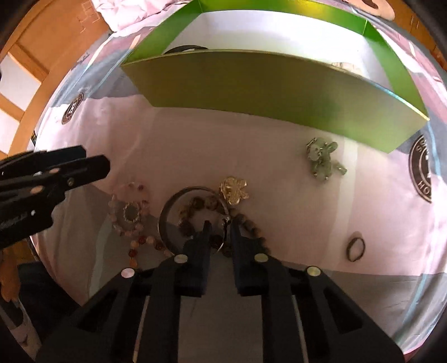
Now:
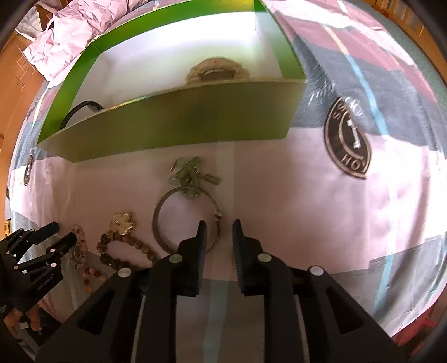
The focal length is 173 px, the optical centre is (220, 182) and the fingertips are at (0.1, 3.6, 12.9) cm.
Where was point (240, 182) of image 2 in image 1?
[359, 179]
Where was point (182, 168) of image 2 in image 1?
[322, 148]
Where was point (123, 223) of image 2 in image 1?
[238, 190]
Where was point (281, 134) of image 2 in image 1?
[387, 150]
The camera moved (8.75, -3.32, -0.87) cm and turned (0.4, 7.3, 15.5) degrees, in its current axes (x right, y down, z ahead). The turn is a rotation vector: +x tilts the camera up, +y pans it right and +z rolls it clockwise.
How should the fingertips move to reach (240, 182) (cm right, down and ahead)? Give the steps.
In image 1: (359, 179)
Lens distortion: too large to triangulate
Estimated depth ≈ 14.0 cm
Right of the camera = (x - centre x) × depth / focal length = (240 - 220) × 14.0 / 173 = 1.6 cm
Down from the camera = (y - centre y) × depth / focal length = (182 - 182) × 14.0 / 173 = 0.0 cm
From the fingertips = (right, down, depth) - fingertips = (1.6, 0.0, 14.0) - (0.1, 3.6, 12.9) = (1.5, -3.6, 1.1) cm
Between the fingers? no
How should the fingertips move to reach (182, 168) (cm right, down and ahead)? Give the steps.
In image 1: (322, 148)
Lens distortion: too large to triangulate
Estimated depth ≈ 14.0 cm
Right of the camera = (x - centre x) × depth / focal length = (182 - 220) × 14.0 / 173 = -3.1 cm
Down from the camera = (y - centre y) × depth / focal length = (168 - 182) × 14.0 / 173 = -1.1 cm
From the fingertips = (right, down, depth) - fingertips = (-3.1, -1.1, 14.0) - (0.1, 3.6, 12.9) = (-3.2, -4.7, 1.1) cm
Between the fingers? no
